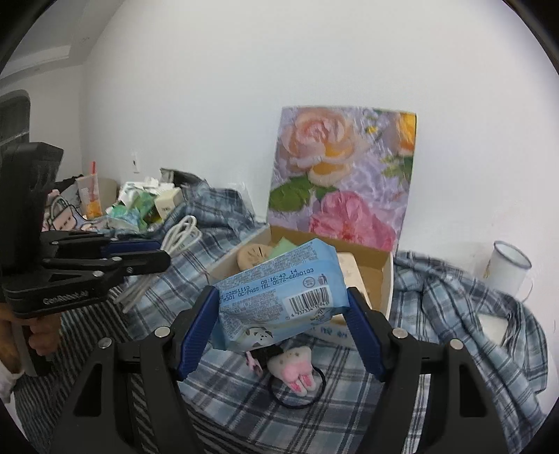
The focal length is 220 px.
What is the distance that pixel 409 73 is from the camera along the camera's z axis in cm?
28.2

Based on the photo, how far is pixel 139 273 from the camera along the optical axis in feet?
0.432

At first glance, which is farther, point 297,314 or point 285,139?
point 285,139

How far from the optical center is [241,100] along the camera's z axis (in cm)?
49.0

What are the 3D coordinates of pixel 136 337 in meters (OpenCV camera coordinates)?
(-0.178, 0.130, 0.201)

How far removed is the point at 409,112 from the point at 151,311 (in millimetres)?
566

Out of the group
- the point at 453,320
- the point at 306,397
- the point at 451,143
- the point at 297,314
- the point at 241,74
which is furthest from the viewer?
the point at 241,74

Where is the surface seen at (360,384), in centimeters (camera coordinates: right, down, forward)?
(8.2, 15.3, 16.7)

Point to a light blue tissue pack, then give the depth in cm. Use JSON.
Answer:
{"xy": [280, 293], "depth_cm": 9.8}

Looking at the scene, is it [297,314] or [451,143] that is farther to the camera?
[451,143]

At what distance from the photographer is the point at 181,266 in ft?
1.142

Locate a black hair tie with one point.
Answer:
(297, 395)

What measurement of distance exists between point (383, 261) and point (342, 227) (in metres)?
0.107

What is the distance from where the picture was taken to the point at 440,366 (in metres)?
0.050

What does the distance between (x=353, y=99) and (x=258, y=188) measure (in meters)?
0.332

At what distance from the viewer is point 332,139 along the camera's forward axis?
0.392m

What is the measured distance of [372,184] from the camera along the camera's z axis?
36.5 cm

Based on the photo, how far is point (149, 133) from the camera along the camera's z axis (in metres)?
0.735

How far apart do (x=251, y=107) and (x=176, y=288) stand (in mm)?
461
